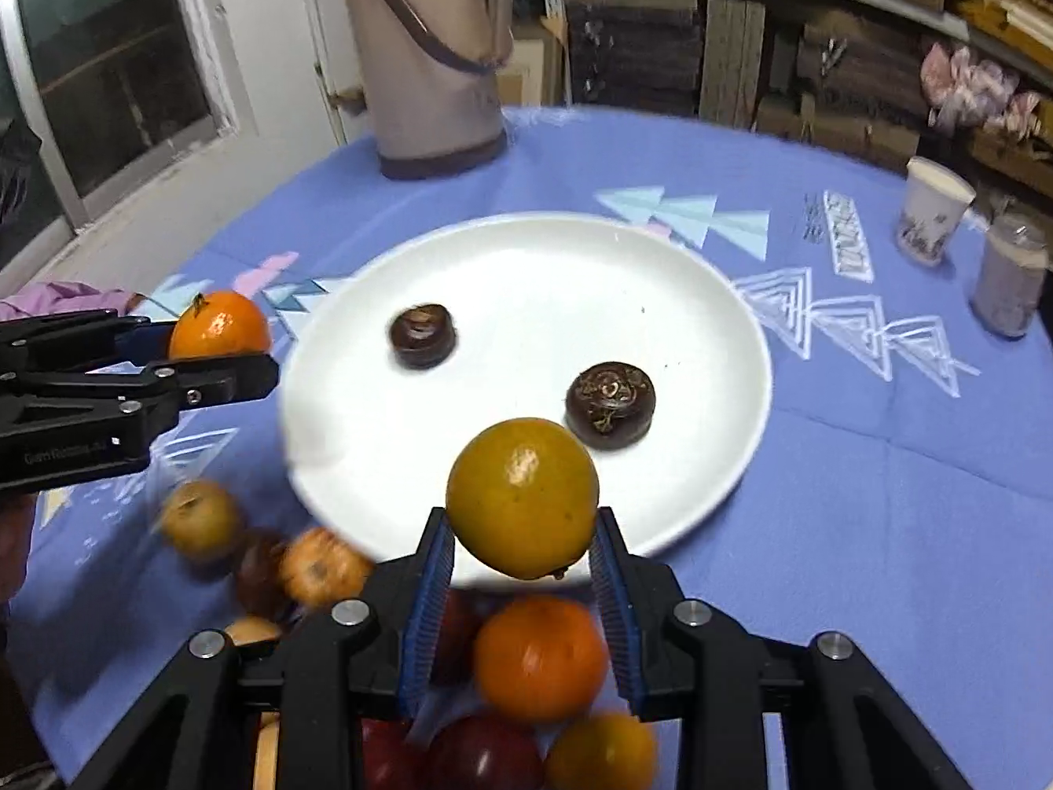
The distance from the camera to the tall beige thermos jug seen at column 423, row 89 is 417 mm.
Measured point to point, the white plate seen at column 546, row 295 and the dark round fruit seen at column 485, row 766 are 267 mm apart.
Between the dark brown fruit seen at column 611, row 401 and the dark round fruit seen at column 485, row 766, the one that comes first in depth is the dark round fruit.
From where the picture was taken, the white plate seen at column 546, row 295 is about 310 mm away.
Side to side, the width of the dark brown fruit seen at column 611, row 401 is about 42 mm.
